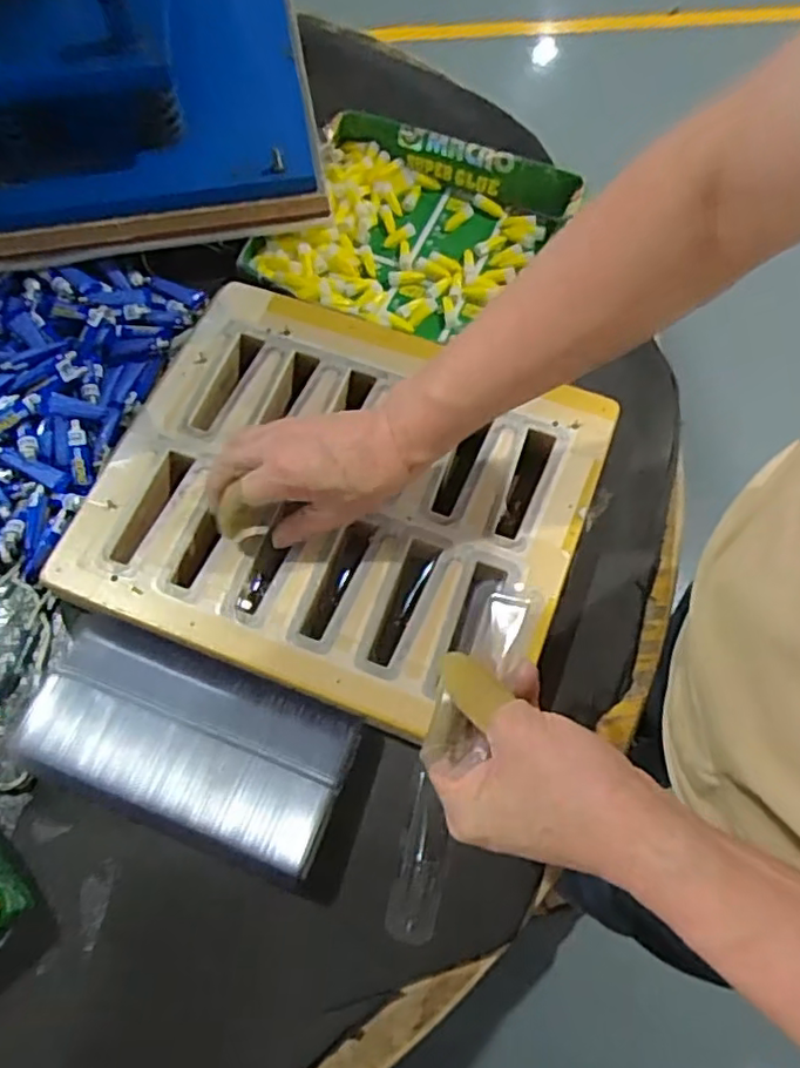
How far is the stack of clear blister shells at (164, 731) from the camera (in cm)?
47.7
